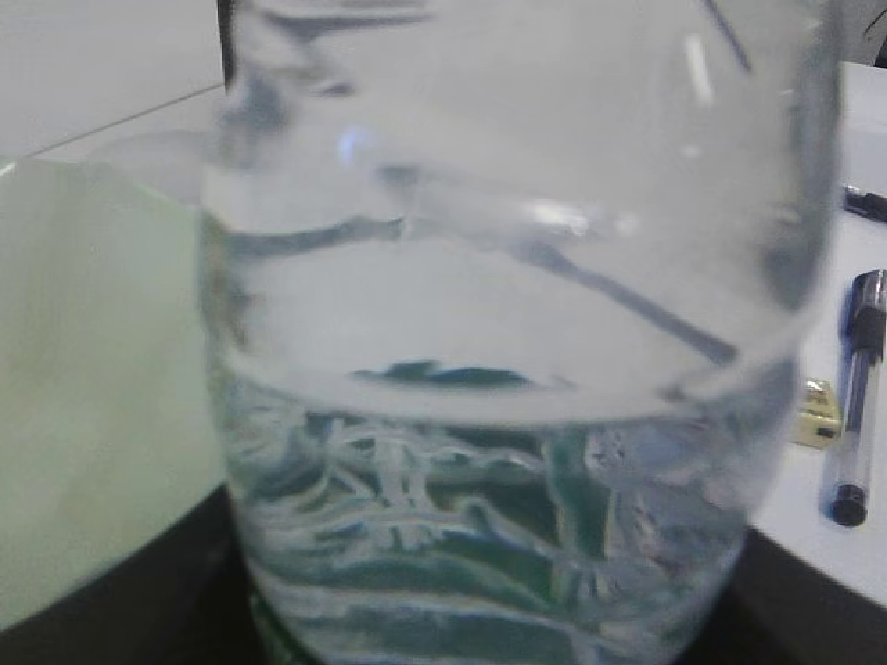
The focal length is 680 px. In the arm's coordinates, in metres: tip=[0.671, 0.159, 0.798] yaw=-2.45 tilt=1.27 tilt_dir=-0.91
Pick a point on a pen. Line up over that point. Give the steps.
Pen: at (866, 308)
Spot straight below the gripper: (431, 641)
Offset right in the image: about 0.170 m
Offset up in the image: about 0.143 m
Image right, in the arm's axes = (cos(yaw), sin(yaw)) = (cos(-2.45), sin(-2.45)) = (-0.770, -0.638)
Image up, in the arm's axes = (-sin(yaw), cos(yaw)) = (0.638, -0.770)
Move = offset right * image right + offset up * image up = 0.170 * (-0.770, -0.638) + 0.143 * (0.638, -0.770) = (-0.040, -0.219) m
Goal = tip + move = (0.671, 0.159) + (-0.040, -0.219) = (0.631, -0.060) m
Length of the move = sqrt((-0.040)^2 + (-0.219)^2) = 0.223 m
Lined up already (within 0.02 m)? 0.223 >= 0.02, so no
